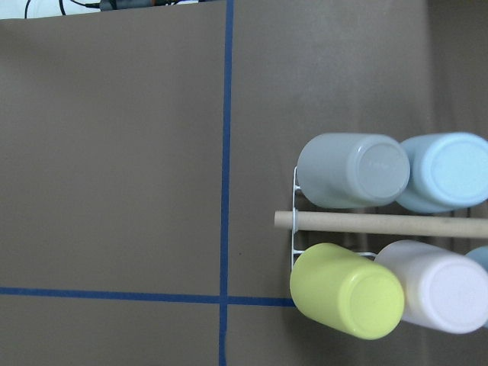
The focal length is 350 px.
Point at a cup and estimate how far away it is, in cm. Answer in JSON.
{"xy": [343, 290], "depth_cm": 26.5}
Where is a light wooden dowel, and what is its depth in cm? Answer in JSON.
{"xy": [309, 221], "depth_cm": 26.3}
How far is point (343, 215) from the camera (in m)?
0.26
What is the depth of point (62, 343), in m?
0.46
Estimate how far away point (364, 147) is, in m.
0.27
